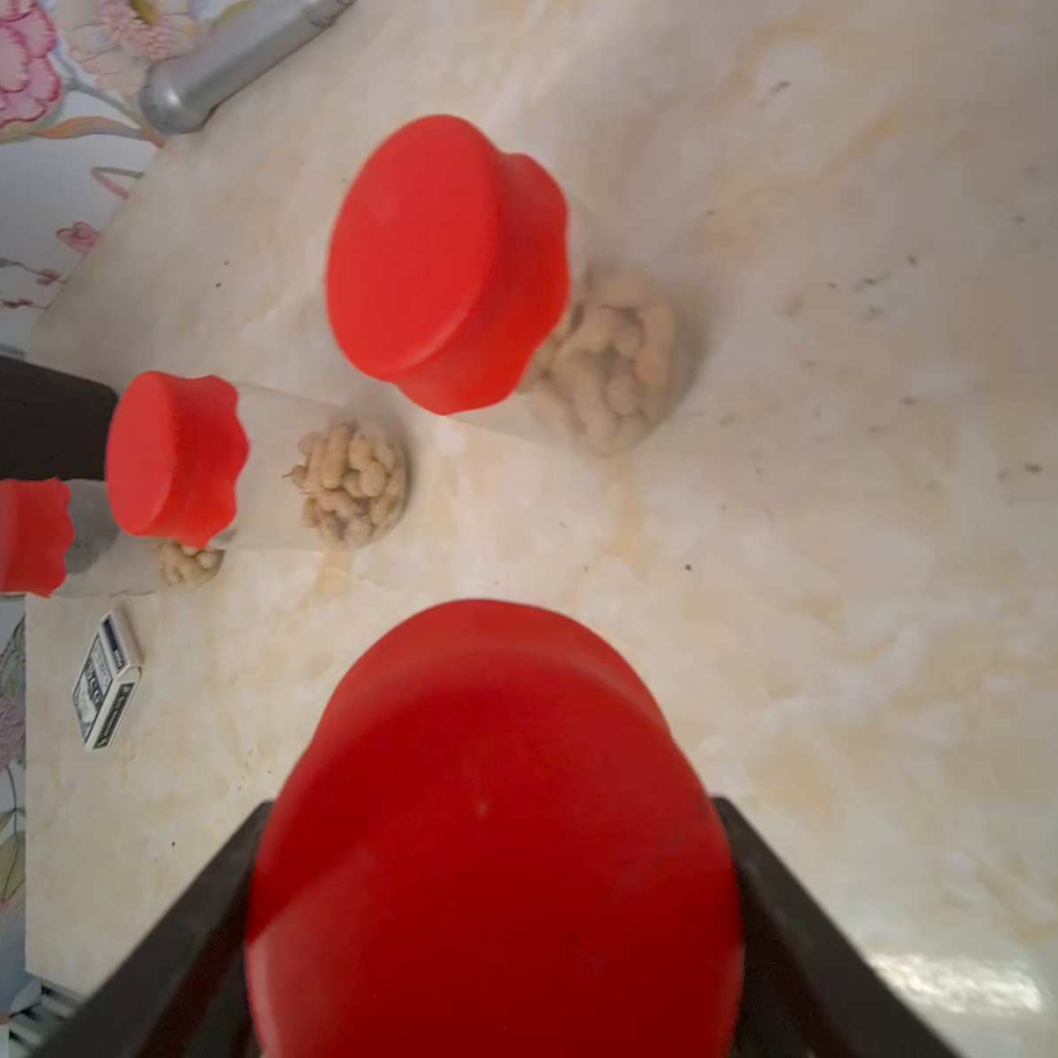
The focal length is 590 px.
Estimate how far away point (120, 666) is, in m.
0.508
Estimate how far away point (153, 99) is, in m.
0.483
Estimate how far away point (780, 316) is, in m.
0.220
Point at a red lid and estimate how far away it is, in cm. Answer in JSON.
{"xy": [448, 258], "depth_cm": 14.6}
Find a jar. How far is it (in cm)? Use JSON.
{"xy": [488, 302], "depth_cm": 14.3}
